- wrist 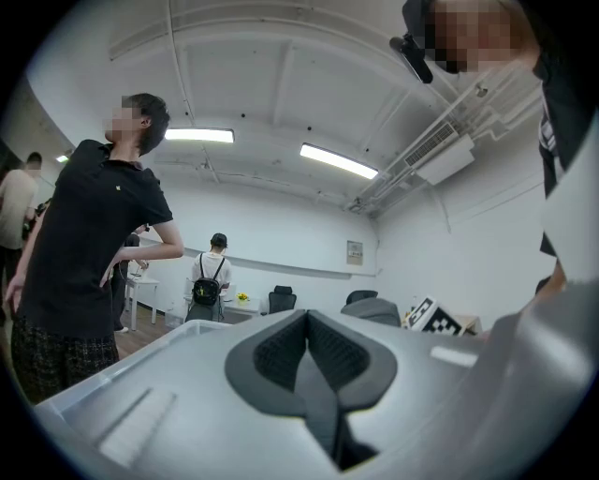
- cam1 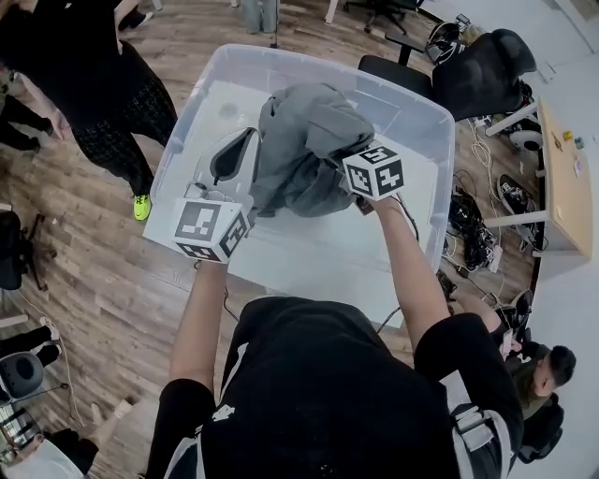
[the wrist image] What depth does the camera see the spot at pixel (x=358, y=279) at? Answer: 2.96m.
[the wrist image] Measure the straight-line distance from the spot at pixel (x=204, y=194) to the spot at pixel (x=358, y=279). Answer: 3.86m.
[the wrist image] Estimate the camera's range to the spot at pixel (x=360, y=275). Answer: 2.99m.
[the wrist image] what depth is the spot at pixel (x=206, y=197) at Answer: 2.64m.
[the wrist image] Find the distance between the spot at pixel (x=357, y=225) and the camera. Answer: 3.25m.
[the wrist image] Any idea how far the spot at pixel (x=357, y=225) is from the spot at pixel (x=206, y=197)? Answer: 3.48m.
